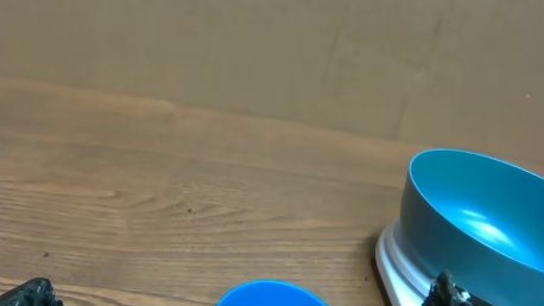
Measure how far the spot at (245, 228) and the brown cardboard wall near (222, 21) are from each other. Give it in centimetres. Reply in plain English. Measured point to point, the spot at (245, 228) and the brown cardboard wall near (222, 21) are 31.8 centimetres apart.
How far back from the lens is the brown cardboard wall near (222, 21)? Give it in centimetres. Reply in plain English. The estimated depth of the brown cardboard wall near (222, 21) from the camera is 55.0 centimetres.
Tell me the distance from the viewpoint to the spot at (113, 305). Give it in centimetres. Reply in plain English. From the lens, the spot at (113, 305) is about 26.5 centimetres away.
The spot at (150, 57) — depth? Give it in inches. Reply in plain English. The spot at (150, 57) sits 22.2 inches from the camera.
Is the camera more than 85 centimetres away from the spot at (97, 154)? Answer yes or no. No
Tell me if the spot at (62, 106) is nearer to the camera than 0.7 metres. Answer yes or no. Yes
